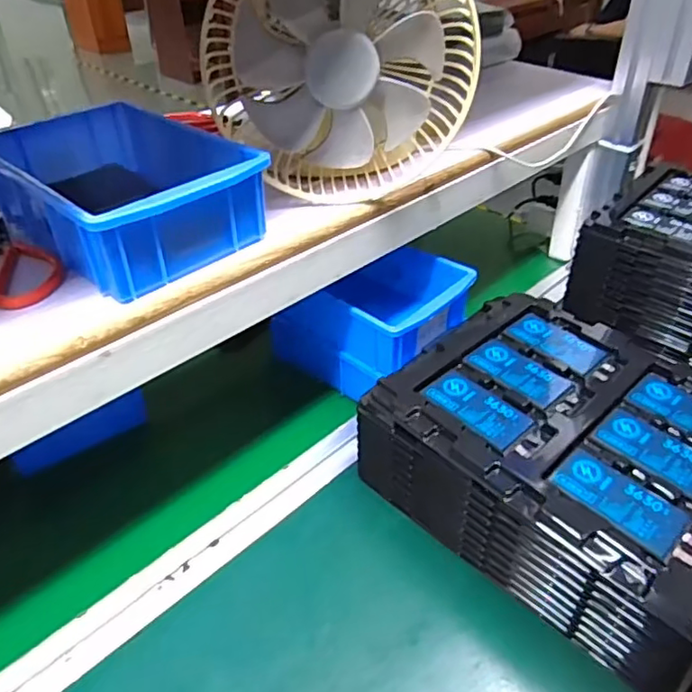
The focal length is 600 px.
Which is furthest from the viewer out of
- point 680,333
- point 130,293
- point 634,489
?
point 680,333

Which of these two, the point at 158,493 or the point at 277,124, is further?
the point at 158,493

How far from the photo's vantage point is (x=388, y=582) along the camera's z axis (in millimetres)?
467

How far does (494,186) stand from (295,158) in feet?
0.714

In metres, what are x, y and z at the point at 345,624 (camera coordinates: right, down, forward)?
(0.000, 0.204, 0.445)

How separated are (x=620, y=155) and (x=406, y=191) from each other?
1.262ft

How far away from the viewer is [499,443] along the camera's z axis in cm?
44.4

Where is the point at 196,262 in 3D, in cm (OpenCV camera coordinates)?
(-9.9, -5.6, 39.7)

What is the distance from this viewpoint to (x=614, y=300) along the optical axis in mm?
625

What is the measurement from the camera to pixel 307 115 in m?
0.446

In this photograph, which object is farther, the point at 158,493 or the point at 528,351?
the point at 158,493

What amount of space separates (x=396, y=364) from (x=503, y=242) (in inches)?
18.52

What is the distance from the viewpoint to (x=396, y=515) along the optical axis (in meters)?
0.516

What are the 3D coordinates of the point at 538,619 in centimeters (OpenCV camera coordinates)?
(14.1, 20.0, 44.1)

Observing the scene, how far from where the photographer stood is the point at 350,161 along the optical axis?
1.560 ft

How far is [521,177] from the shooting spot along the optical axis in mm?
620

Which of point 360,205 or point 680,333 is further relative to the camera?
point 680,333

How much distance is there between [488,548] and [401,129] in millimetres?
336

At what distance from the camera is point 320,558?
492mm

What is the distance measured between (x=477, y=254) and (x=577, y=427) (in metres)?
0.545

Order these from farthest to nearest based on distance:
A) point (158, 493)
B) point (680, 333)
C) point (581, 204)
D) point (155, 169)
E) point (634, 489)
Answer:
point (581, 204) → point (158, 493) → point (680, 333) → point (155, 169) → point (634, 489)

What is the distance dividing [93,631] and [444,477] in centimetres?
28.6

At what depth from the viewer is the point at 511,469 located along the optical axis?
1.379ft
